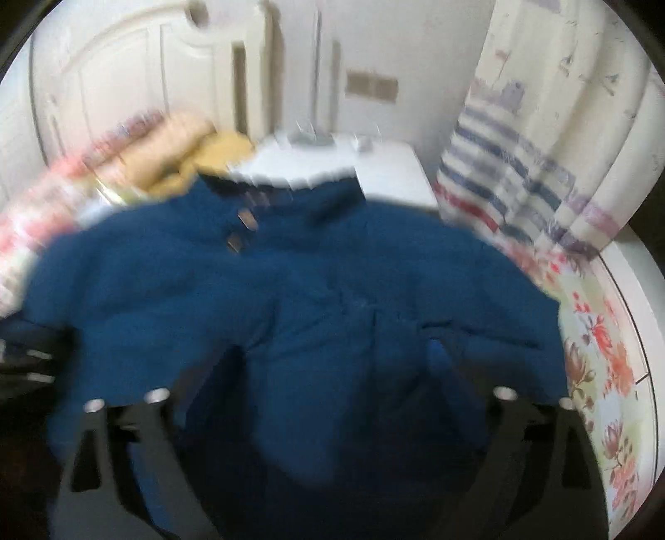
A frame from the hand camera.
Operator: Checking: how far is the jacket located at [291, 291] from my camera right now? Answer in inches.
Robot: 5.9 in
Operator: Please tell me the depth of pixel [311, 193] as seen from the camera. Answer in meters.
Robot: 0.220 m
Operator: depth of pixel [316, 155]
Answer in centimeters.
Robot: 69.8 cm
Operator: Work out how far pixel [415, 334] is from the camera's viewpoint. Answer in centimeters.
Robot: 13.1 cm
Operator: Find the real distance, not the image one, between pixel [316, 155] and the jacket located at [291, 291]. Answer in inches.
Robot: 25.7 in
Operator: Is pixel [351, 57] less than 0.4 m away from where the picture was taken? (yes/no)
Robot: no
